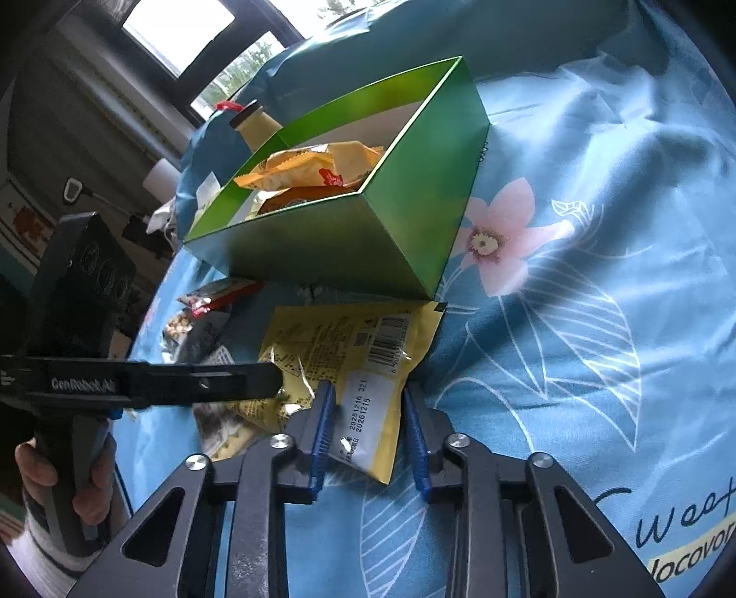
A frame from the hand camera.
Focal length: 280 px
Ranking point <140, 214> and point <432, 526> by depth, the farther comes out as point <140, 214>.
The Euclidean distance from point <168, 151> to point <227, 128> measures 87 cm.
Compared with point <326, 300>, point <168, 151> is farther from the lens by 77 cm.
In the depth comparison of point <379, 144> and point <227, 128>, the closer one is point <379, 144>.
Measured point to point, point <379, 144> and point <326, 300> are 21 cm apart.
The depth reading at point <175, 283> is 43 cm.
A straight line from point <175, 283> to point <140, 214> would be 110 cm long.
